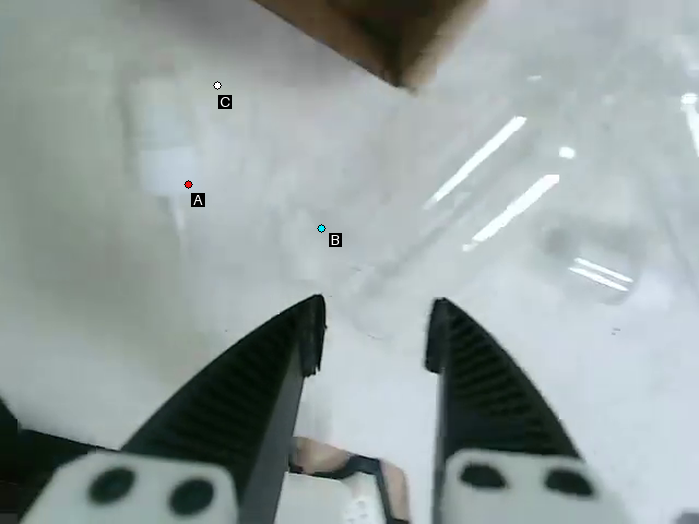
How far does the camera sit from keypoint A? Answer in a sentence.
That's 18.4 cm.
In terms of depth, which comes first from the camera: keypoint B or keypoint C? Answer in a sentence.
Keypoint C is closer to the camera.
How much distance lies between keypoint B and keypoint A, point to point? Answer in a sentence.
It comes to 5.2 cm.
